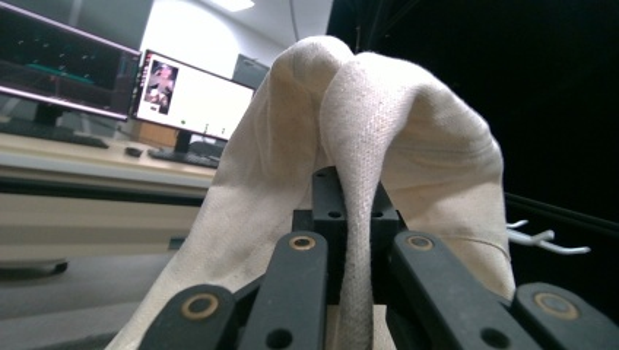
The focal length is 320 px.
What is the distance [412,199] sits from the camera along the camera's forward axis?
0.169m

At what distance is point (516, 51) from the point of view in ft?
3.218

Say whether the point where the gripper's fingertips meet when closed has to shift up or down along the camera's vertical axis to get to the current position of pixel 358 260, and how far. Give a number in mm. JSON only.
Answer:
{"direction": "down", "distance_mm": 20}

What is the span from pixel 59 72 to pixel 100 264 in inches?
43.50

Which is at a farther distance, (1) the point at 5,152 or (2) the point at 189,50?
(2) the point at 189,50

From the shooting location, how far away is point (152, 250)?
1.533 metres

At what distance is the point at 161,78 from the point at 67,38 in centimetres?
42.3

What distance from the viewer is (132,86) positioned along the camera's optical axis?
164.4 centimetres

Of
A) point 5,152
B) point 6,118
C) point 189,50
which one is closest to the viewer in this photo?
point 5,152

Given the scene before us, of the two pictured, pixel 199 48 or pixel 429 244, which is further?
pixel 199 48

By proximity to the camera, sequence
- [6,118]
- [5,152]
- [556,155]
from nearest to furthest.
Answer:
[556,155]
[5,152]
[6,118]

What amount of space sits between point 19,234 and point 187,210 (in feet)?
2.074

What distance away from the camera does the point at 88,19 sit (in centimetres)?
178.3

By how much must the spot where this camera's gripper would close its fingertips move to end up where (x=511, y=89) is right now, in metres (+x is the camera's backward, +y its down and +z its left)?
(-0.874, -0.271, -0.623)

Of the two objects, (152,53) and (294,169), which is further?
(152,53)

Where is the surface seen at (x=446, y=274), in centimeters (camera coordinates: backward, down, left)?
(-6.1, 1.9, -2.6)

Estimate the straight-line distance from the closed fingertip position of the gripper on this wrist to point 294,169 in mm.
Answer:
61

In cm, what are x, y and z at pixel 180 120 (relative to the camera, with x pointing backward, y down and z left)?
(-184.9, -32.2, 75.7)

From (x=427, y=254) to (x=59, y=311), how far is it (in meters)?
1.891

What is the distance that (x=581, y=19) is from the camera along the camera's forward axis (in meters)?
0.815

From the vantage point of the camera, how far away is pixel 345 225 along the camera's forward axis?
0.084m

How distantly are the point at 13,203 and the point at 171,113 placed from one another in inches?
33.70

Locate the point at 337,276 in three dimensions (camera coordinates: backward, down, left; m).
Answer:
(-0.085, 0.027, -0.008)

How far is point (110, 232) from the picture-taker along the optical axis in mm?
1387

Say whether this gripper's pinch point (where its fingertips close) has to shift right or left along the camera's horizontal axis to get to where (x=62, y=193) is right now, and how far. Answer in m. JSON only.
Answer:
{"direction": "left", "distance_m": 0.761}

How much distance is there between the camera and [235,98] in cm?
205.9

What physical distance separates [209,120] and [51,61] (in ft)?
2.597
